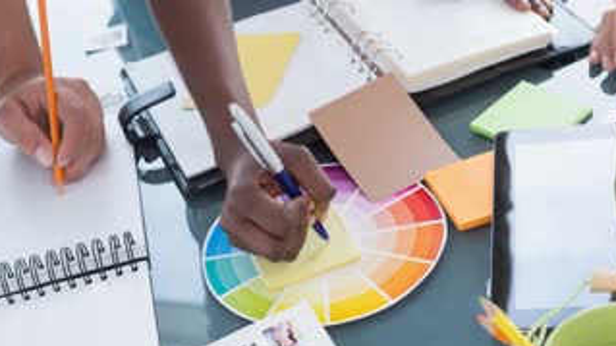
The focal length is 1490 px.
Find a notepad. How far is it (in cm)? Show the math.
Pixel: (381, 138)
Endpoints: (325, 105), (439, 167)
Span in the image = √((439 − 325)² + (167 − 105)²) = 130 px
Physical span ≈ 10.4 cm
Depth = focal length × physical span / span in the image = 1490 × 10.4 / 130 = 119.2 cm
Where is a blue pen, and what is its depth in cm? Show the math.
Pixel: (267, 157)
Endpoints: (230, 105), (327, 240)
Span in the image = √((327 − 230)² + (240 − 105)²) = 166 px
Physical span ≈ 12.6 cm
Depth = focal length × physical span / span in the image = 1490 × 12.6 / 166 = 113.1 cm
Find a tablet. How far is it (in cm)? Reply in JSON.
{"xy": [605, 223], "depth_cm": 106.7}
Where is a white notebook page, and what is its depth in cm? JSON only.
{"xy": [10, 211], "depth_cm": 121.1}
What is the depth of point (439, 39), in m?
1.25
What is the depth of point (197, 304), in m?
1.11
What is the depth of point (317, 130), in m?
1.21
